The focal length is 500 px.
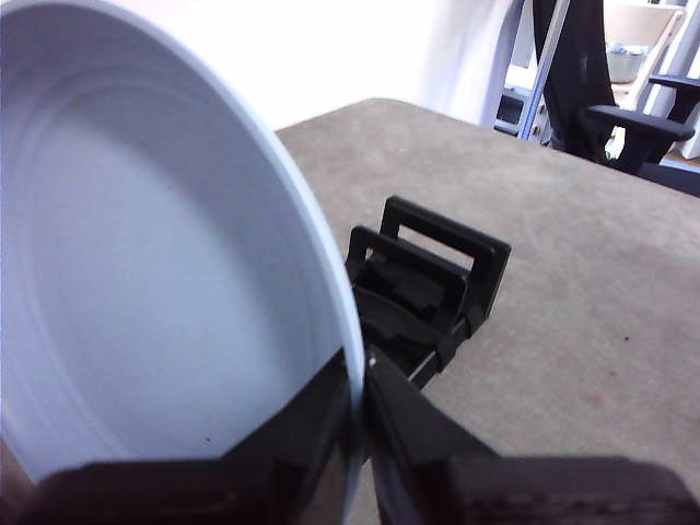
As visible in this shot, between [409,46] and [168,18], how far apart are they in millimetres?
542

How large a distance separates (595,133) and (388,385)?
1409 mm

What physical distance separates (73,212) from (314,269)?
94 millimetres

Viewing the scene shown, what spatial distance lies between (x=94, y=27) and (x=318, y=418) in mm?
122

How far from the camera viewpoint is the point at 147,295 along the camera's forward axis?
0.17m

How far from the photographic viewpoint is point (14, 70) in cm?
15.3

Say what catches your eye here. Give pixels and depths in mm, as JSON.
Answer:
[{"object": "black office chair", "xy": [640, 125], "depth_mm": 1130}]

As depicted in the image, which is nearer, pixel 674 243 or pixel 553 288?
pixel 553 288

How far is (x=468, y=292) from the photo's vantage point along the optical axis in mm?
427

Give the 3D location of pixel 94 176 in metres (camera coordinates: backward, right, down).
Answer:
(-0.164, -0.087, -0.029)

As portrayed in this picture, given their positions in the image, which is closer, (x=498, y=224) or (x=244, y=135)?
(x=244, y=135)

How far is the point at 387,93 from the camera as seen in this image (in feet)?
3.21

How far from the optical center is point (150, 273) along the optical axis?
0.544 ft

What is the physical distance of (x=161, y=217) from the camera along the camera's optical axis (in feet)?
0.53

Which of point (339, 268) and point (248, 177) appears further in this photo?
point (248, 177)

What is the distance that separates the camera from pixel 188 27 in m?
0.58

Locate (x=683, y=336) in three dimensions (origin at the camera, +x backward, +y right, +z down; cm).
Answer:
(-45.1, 29.3, 6.6)

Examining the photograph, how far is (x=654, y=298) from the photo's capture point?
494 millimetres
